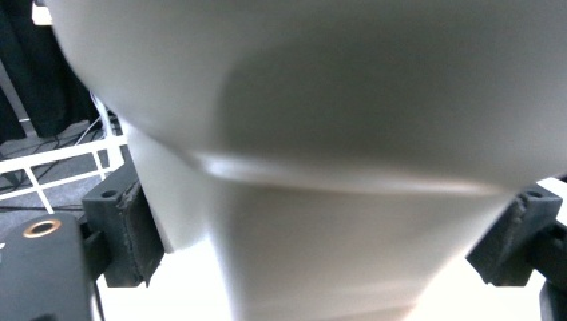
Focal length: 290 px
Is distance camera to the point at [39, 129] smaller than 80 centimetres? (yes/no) no
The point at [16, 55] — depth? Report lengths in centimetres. 143.7 centimetres
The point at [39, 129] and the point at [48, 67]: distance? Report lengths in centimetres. 35.3 centimetres
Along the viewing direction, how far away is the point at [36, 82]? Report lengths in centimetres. 154.2 centimetres
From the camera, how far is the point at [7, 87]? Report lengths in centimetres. 150.1 centimetres
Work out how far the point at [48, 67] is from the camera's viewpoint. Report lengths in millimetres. 1551 millimetres
